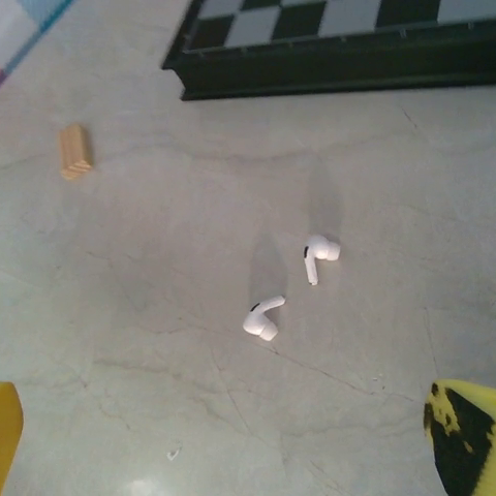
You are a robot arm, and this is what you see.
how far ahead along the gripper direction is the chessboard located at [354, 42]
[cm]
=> Approx. 25.5 centimeters.
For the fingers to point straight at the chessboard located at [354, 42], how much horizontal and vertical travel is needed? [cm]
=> Right 9.7 centimeters, then up 7.8 centimeters.
